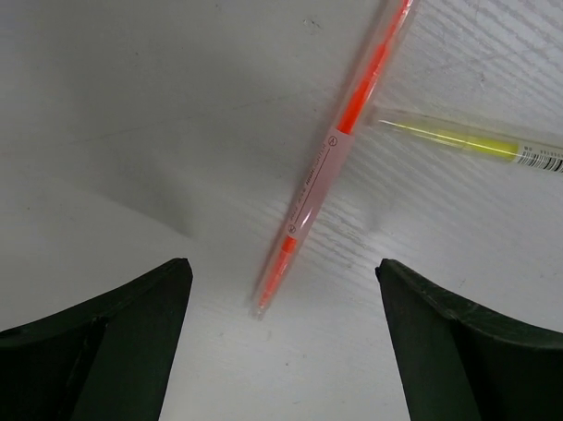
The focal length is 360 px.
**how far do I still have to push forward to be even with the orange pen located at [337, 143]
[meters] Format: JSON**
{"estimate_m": 0.030}

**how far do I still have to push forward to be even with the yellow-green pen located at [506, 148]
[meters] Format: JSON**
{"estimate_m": 0.027}

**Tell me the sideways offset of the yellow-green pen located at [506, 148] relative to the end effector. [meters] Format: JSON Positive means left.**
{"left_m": -0.085}

